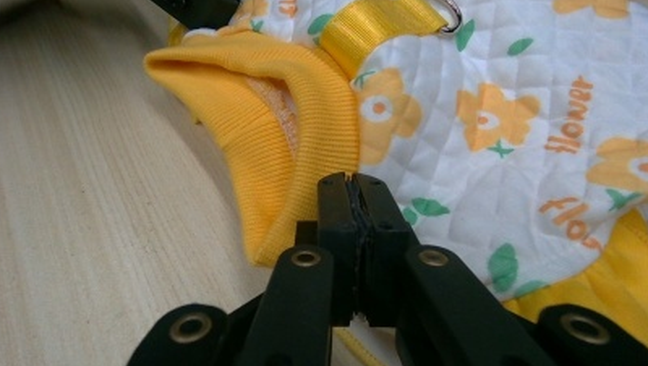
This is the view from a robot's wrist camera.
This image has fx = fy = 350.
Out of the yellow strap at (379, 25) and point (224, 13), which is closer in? the yellow strap at (379, 25)
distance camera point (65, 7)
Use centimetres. 20 cm
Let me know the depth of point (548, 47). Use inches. 5 in
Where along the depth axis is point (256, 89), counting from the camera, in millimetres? 114 mm
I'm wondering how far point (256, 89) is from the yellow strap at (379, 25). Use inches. 2 in
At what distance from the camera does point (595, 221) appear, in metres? 0.09 m
